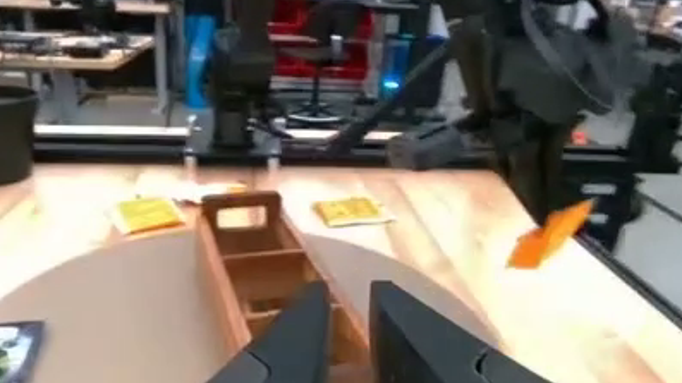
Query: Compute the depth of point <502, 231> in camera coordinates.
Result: 601mm
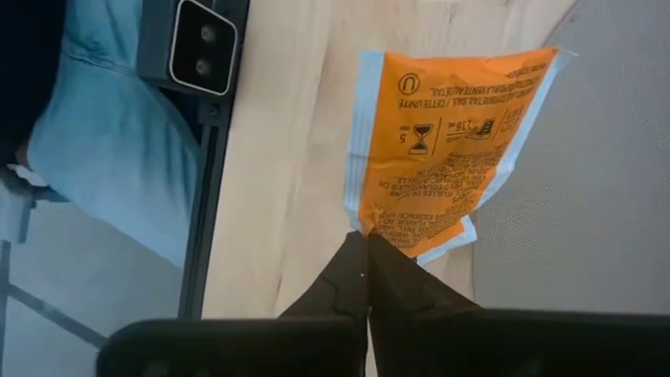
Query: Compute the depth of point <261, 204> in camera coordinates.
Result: 218mm
